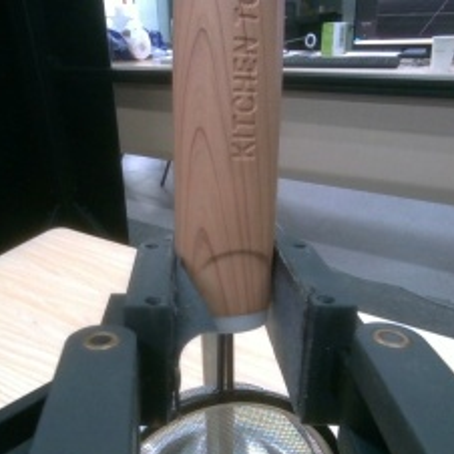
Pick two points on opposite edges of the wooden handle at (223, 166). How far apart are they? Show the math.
Real span ≈ 2.1 cm
Edge pixels: (175, 166), (276, 166)
Apparent span = 276 − 175 = 101 px
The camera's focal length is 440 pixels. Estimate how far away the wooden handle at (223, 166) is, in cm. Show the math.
Distance from the camera = focal length × real span / apparent span = 440 × 2.1 / 101 = 9.1 cm
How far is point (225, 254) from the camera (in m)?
0.094
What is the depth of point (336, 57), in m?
1.579
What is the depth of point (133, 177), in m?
2.786
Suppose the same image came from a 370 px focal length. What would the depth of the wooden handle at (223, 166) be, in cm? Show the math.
Distance from the camera = focal length × real span / apparent span = 370 × 2.1 / 101 = 7.7 cm
